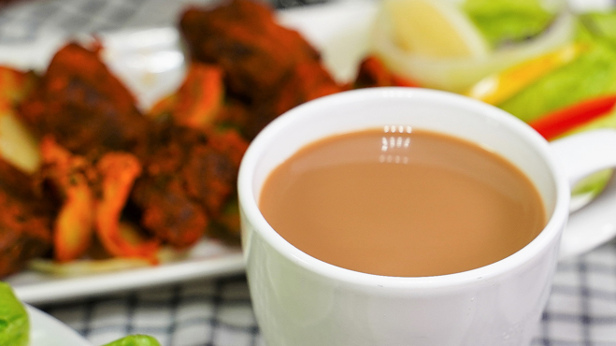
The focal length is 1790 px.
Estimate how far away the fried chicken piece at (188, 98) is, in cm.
61.8
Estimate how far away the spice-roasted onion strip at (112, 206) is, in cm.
55.9
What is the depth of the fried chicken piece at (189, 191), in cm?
56.6
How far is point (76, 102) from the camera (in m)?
0.584
